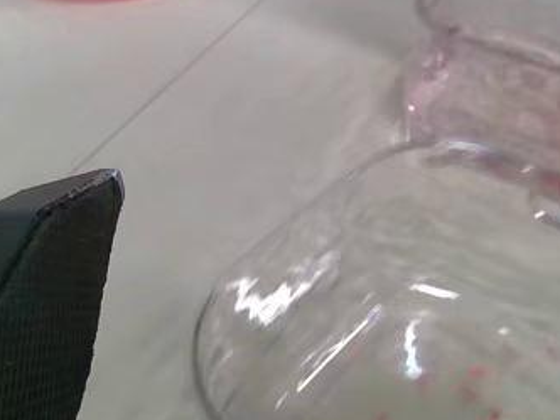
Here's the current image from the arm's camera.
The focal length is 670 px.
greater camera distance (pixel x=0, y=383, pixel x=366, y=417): Pixel x=366, y=417.
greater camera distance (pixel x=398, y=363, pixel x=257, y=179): Pixel x=257, y=179.
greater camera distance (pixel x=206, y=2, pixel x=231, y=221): Pixel x=206, y=2.
